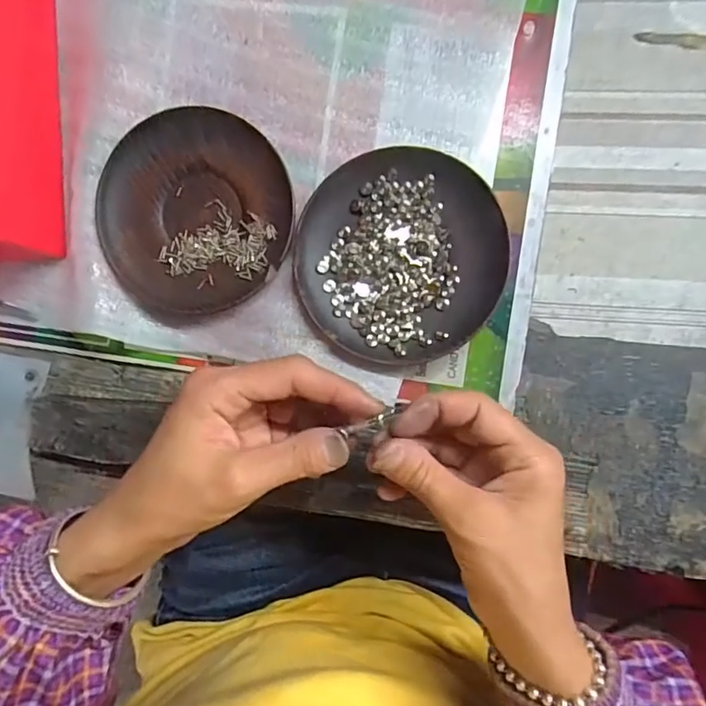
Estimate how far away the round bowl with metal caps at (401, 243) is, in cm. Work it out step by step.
Opposite edges: (401, 146), (401, 366)
Real span ~ 12.5 cm
Apparent span = 366 - 146 = 220 px
Focal length ~ 550 px
Depth = focal length * real span / apparent span = 550 * 12.5 / 220 = 31.2 cm
